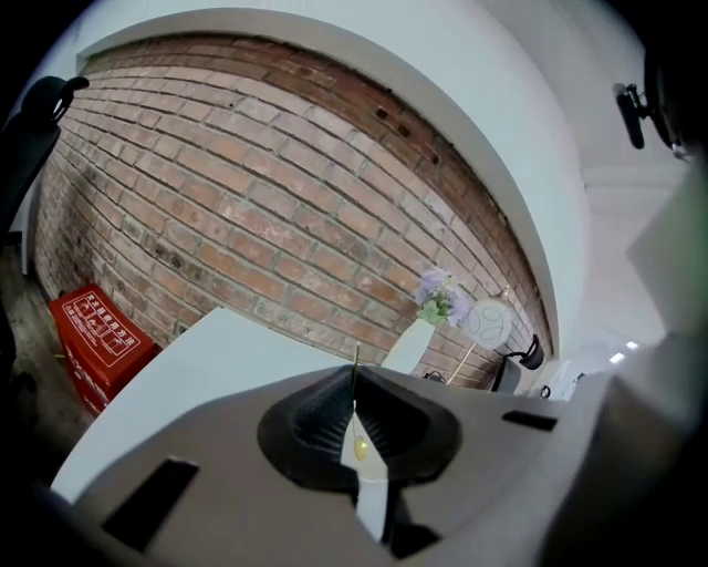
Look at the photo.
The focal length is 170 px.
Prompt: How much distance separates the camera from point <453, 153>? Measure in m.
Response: 0.399 m

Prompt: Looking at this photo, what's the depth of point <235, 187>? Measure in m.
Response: 0.299 m

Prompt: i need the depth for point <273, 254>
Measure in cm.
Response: 35.4 cm

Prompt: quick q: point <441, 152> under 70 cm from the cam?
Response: Yes

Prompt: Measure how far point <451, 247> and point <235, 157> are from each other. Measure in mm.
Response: 632 mm

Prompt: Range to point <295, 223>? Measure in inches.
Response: 13.8 in

